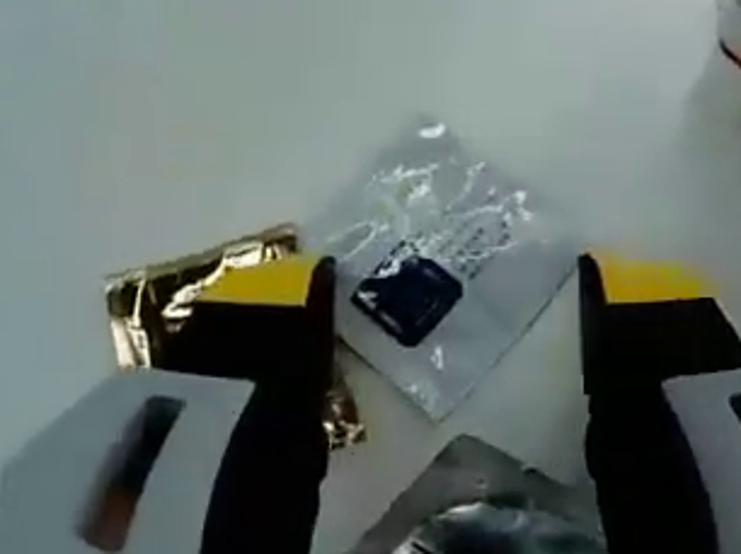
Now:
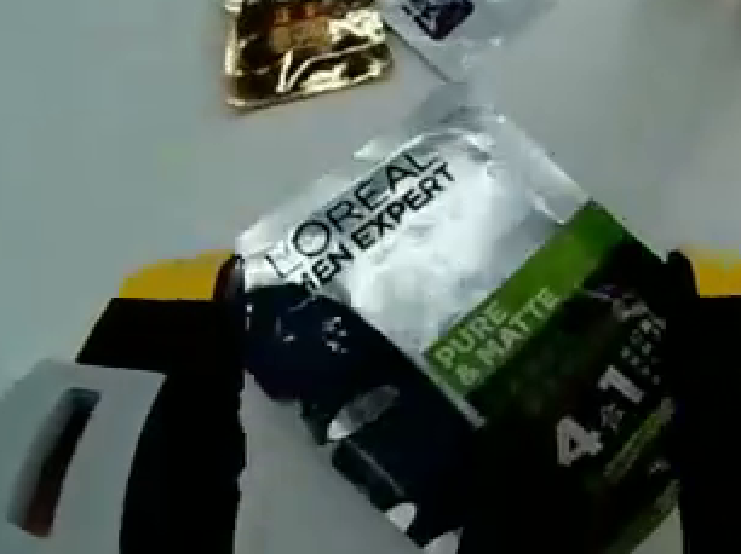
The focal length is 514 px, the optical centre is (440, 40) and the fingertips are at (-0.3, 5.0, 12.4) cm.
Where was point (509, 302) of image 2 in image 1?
out of view
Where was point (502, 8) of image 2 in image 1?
[504, 280]
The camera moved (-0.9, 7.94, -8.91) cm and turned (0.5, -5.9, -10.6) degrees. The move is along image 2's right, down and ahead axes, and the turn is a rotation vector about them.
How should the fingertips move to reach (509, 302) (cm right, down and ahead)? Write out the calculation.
In image 1: out of view, so can't triangulate
Depth by eye ~ 13.7 cm
Right of the camera ~ 2.0 cm
Down from the camera ~ 7.8 cm
Offset = (right, down, depth) - fingertips = (2.0, 7.8, 13.7) - (-0.3, 5.0, 12.4) = (2.3, 2.8, 1.3) cm
Is that point where the fingertips would close? no
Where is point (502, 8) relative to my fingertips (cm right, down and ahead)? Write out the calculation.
In image 1: (504, 280)
Lens distortion: large, but it mostly cancels out here
Corrected for the turn = (504, 280) rotated by (-0.5, 5.9, 10.6) degrees = (512, 302)
Shift in y = 302 - 8 = 294 px
Pixels from centre = 302 - 40 = 262 px
Depth = (focal length * move down - pixels from centre * move ahead) / shift = (514 * 7.94 - 262 * (-8.91)) / 294 = (4081.16 - (-2334.42)) / 294 = 6415.58 / 294 = 21.8 cm
Right of the camera = (x - centre x) * depth / focal length = (502 - 440) * 21.8 / 514 = 2.6 cm
Down from the camera = (y - centre y) * depth / focal length = (8 - 40) * 21.8 / 514 = -1.4 cm
Offset = (right, down, depth) - fingertips = (2.6, -1.4, 21.8) - (-0.3, 5.0, 12.4) = (2.9, -6.4, 9.4) cm
Is that point where the fingertips would close? no
